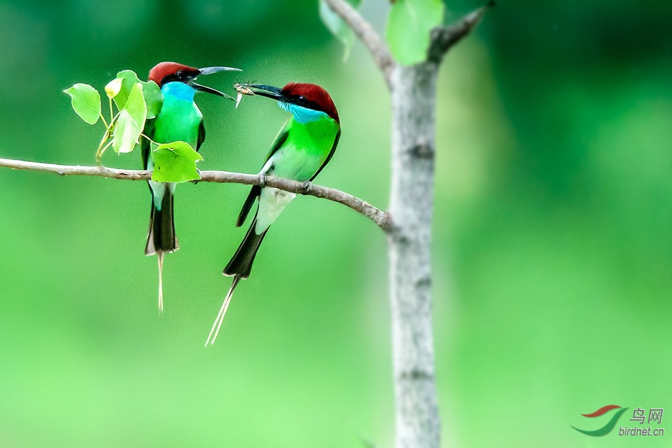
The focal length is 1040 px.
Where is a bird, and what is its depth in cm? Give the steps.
Pixel: (286, 163)
Opposite edges: (205, 344), (318, 86)
Apparent size = √((318 − 205)² + (344 − 86)²) = 282 px
Real size ≈ 23.5 cm
Distance = focal length × real size / apparent size = 1040 × 23.5 / 282 = 86.7 cm
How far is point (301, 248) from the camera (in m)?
1.236
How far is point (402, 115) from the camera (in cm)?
76.5
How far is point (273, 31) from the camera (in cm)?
124.5
